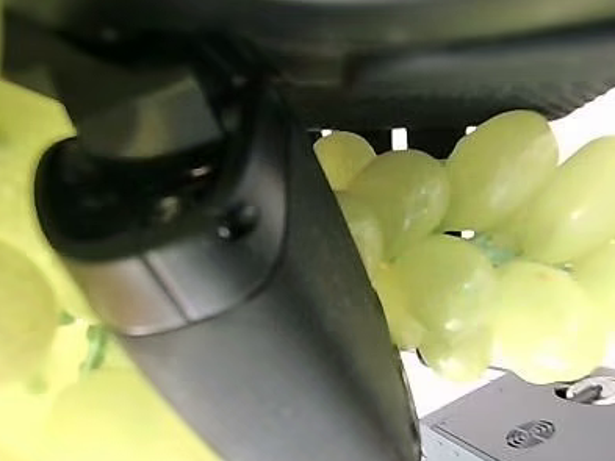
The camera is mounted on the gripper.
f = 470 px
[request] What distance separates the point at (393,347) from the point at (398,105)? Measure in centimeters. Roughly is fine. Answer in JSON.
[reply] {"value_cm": 4}
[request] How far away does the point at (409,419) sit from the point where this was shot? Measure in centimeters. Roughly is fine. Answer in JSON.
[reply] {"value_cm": 8}
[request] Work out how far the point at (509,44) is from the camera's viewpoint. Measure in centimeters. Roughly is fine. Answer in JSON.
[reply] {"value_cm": 6}
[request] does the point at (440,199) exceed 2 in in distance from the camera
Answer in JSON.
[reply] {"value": true}
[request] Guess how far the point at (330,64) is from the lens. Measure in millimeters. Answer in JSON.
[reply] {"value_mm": 65}
